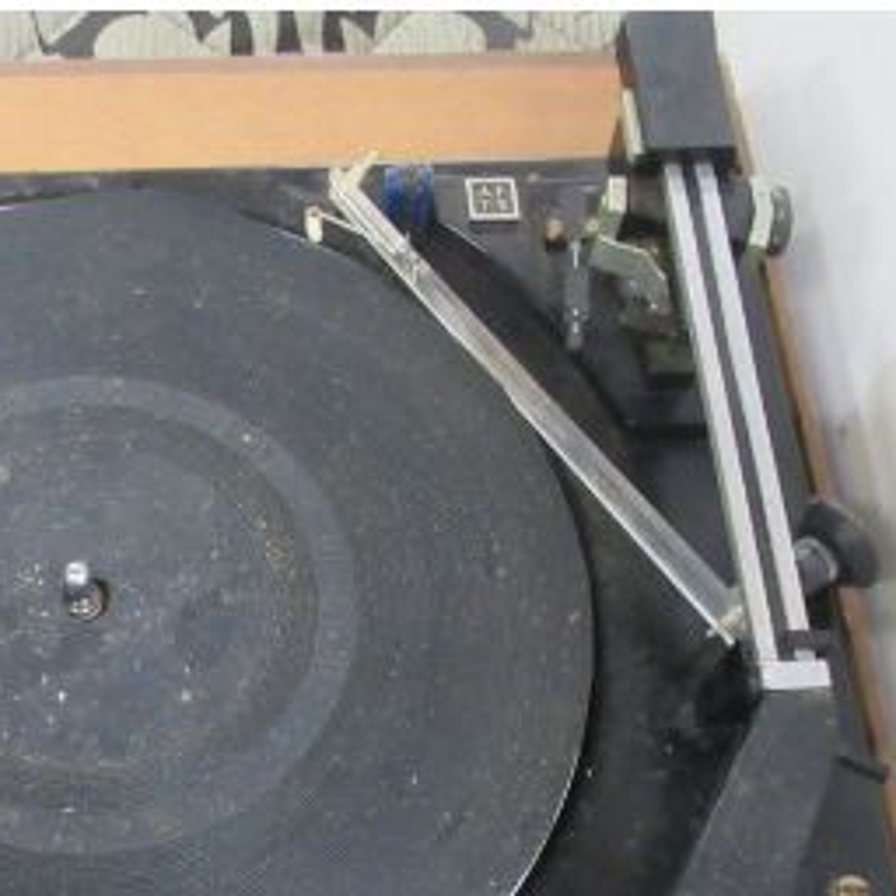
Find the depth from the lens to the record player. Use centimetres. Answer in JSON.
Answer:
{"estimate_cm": 72.7}
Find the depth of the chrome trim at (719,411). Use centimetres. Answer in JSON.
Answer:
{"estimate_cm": 75.8}
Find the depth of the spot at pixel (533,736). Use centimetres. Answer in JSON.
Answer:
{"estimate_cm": 73.1}
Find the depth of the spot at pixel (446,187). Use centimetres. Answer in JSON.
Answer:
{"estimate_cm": 82.9}
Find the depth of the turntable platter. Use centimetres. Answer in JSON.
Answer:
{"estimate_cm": 74.2}
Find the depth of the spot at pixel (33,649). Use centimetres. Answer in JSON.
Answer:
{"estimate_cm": 74.4}
